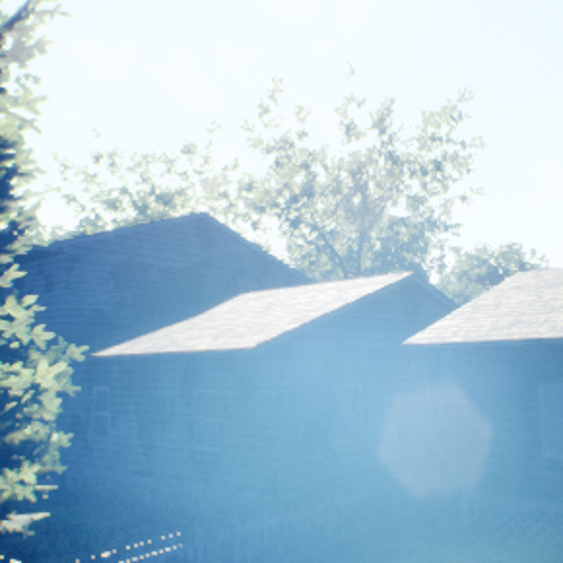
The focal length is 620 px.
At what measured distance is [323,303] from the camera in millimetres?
16701

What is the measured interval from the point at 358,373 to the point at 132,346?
241 inches

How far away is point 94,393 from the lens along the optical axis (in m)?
20.4

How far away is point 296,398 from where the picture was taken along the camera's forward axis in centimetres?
1505

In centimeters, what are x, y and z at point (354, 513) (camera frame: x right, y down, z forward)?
(174, 536, 1401)

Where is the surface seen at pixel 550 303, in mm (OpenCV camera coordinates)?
(6283, 546, 13569)

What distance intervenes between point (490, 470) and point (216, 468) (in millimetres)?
6817

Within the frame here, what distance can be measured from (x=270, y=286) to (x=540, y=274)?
1395 centimetres

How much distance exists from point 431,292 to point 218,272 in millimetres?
10676

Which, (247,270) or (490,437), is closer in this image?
(490,437)

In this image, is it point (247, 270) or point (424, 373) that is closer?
point (424, 373)

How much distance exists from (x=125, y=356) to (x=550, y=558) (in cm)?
1138

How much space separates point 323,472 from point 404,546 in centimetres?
285

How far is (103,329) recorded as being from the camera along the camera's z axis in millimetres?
23037

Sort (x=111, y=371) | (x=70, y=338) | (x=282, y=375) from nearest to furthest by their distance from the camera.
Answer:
1. (x=282, y=375)
2. (x=111, y=371)
3. (x=70, y=338)

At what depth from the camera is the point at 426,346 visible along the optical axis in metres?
13.3

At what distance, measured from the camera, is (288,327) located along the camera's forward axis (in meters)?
14.6

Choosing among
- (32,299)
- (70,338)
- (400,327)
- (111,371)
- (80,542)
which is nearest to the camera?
(32,299)

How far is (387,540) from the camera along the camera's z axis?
13953 mm

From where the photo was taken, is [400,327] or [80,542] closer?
[80,542]

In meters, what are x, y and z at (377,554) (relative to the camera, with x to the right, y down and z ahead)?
(2.12, 5.89, 13.01)

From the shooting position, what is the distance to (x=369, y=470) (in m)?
16.7

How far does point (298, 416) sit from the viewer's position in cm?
1504
